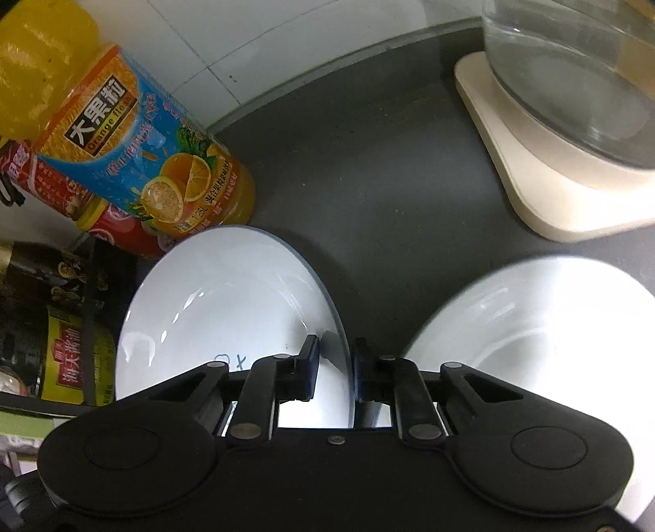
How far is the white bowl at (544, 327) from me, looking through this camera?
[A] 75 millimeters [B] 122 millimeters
[B] 122 millimeters
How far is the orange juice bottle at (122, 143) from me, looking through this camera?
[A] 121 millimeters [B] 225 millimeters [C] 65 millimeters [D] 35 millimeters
[A] 121 millimeters
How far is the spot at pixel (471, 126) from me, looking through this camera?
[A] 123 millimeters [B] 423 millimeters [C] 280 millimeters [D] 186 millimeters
[D] 186 millimeters
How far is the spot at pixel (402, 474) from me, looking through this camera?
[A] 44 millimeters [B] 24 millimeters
[A] 44 millimeters
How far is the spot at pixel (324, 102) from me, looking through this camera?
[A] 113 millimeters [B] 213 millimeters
[B] 213 millimeters
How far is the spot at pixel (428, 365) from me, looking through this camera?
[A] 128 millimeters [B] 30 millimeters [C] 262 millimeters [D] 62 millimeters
[A] 128 millimeters
